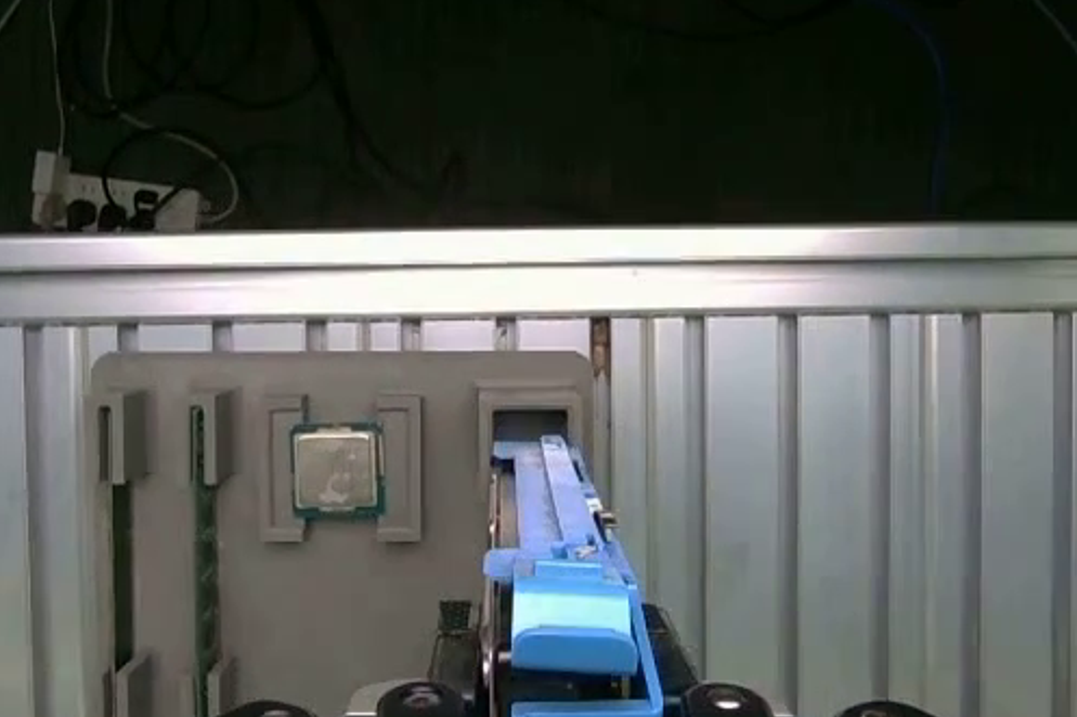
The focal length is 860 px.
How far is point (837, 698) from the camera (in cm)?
36.9
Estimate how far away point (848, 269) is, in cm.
36.5
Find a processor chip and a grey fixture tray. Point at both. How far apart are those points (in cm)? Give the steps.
Processor chip: at (336, 468), depth ≈ 34.2 cm
Grey fixture tray: at (443, 399), depth ≈ 35.5 cm
Gap across the image ≈ 4.9 cm
Depth gap = 35.5 − 34.2 = 1.3 cm
Distance = √(gap across the image² + depth gap²) = √(4.9² + 1.3²) = 5.1 cm
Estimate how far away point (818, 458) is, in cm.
36.7
